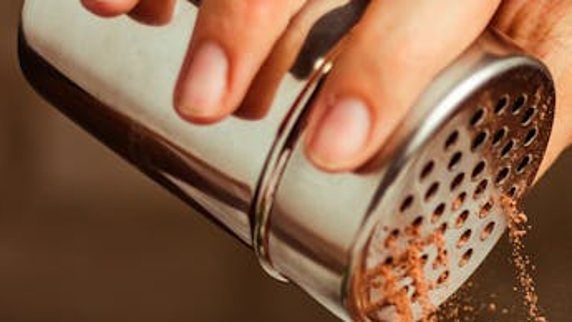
Prompt: What is the depth value of the shaker lid located at column 410, row 193 (cm)?
Response: Depth: 47.2 cm.

Prompt: How much distance separates the camera from pixel column 440, row 266 (cm)?
Response: I'd say 50.1 cm.

Prompt: what depth is pixel column 329, row 279 at
Report lengths in cm.
Response: Roughly 46.8 cm from the viewpoint.

Prompt: From the viewpoint of this shot, is pixel column 35, row 32 under 100 cm away? Answer yes or no.
Response: Yes.

Prompt: Find the distance between pixel column 302, row 2 and the camera. Report lengths in cm.
Response: 46.1 cm.

